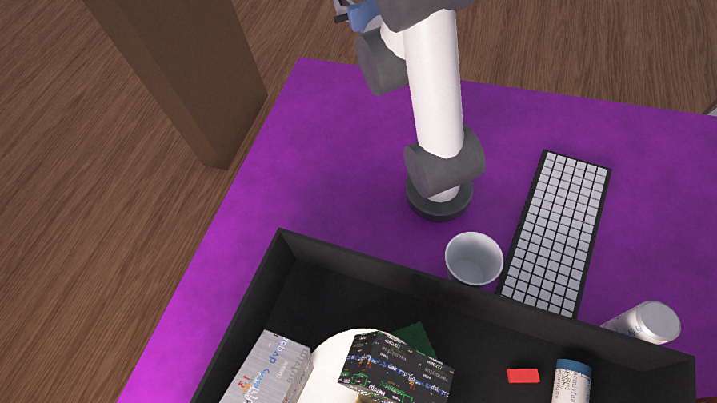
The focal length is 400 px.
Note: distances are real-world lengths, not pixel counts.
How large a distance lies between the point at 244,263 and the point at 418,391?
42.1 cm

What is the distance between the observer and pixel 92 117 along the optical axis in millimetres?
2244

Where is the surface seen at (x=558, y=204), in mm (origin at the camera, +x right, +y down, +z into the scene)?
(373, 5, 750)

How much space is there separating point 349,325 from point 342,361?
75 millimetres

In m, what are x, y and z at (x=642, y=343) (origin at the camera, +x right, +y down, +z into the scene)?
(0.372, 0.186, 0.525)

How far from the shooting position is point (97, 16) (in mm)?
1279

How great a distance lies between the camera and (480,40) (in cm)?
227.3

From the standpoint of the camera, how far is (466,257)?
71.6 cm

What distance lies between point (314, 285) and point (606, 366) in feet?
1.592

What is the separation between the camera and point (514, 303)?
0.565 m

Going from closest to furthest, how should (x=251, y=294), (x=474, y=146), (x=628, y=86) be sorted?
(x=251, y=294) < (x=474, y=146) < (x=628, y=86)

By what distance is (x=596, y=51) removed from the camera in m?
2.149

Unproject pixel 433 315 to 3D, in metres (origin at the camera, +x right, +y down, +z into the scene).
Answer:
(0.127, 0.193, 0.681)

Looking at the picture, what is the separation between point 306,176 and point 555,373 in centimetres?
56.9

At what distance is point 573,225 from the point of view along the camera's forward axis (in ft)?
2.379

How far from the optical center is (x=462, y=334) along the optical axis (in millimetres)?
662

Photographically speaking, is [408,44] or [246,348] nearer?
[408,44]

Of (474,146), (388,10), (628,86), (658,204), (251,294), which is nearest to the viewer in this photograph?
(388,10)

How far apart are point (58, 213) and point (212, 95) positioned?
0.983m

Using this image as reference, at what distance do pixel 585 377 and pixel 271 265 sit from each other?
1.629ft

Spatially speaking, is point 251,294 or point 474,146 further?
point 474,146

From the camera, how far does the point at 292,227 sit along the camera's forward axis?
79.4 cm
